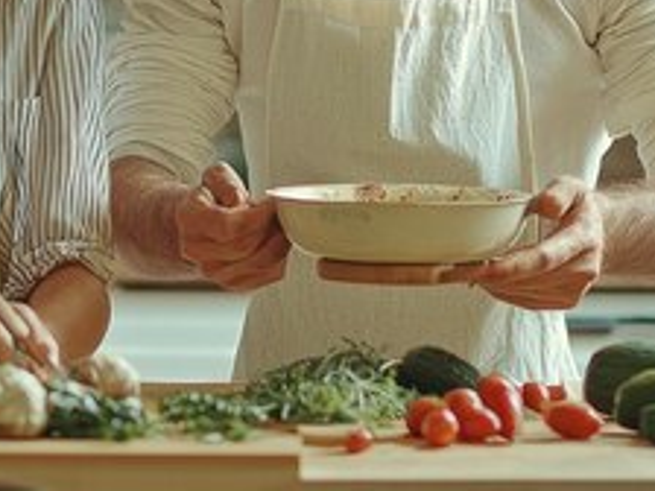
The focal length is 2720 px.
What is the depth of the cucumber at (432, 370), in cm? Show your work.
Opposite edges: (394, 372), (480, 372)
Real span ≈ 8.3 cm
Span in the image = 480 - 394 = 86 px
Distance from the camera = focal length × real span / span in the image = 2720 × 8.3 / 86 = 262.5 cm
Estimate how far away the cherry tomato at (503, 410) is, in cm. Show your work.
Opposite edges: (485, 376), (517, 436)
Real span ≈ 6.2 cm
Span in the image = √((517 - 485)² + (436 - 376)²) = 68 px
Distance from the camera = focal length × real span / span in the image = 2720 × 6.2 / 68 = 248.0 cm
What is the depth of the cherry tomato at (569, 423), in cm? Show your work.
Opposite edges: (543, 421), (602, 421)
Real span ≈ 5.3 cm
Span in the image = 602 - 543 = 59 px
Distance from the camera = focal length × real span / span in the image = 2720 × 5.3 / 59 = 244.3 cm
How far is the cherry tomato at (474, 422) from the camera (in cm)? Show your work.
Opposite edges: (457, 424), (500, 424)
Real span ≈ 3.8 cm
Span in the image = 500 - 457 = 43 px
Distance from the camera = focal length × real span / span in the image = 2720 × 3.8 / 43 = 240.4 cm
